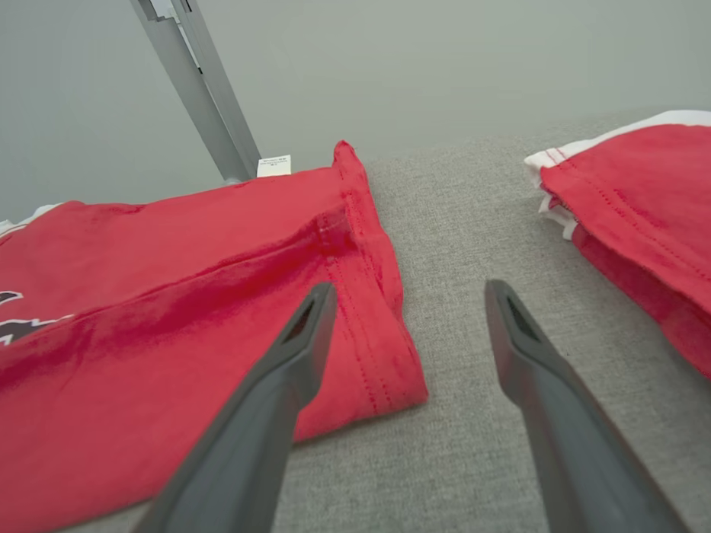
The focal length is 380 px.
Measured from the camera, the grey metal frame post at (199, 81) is 542 mm away.
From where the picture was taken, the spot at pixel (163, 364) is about 160 mm away.
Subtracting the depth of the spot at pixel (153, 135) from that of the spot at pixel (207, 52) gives -81 mm.
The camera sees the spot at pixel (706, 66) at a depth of 500 mm.
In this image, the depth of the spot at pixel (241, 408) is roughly 70 mm.
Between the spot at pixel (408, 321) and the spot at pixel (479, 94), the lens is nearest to the spot at pixel (408, 321).
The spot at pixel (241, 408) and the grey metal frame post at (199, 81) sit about 586 mm from each other.
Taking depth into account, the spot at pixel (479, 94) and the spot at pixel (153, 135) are 498 mm apart.
